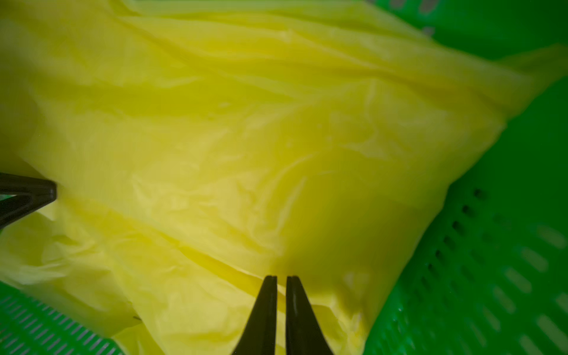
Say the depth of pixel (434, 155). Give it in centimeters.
The depth is 8.0 centimeters.
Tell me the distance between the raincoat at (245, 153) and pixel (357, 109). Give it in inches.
About 2.0 inches.
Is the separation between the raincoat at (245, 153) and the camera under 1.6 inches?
No
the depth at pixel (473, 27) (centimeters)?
About 6.7 centimeters.
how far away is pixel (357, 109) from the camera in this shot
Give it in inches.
It's 3.1 inches away.
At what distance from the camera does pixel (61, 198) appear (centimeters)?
Approximately 12.9 centimeters.
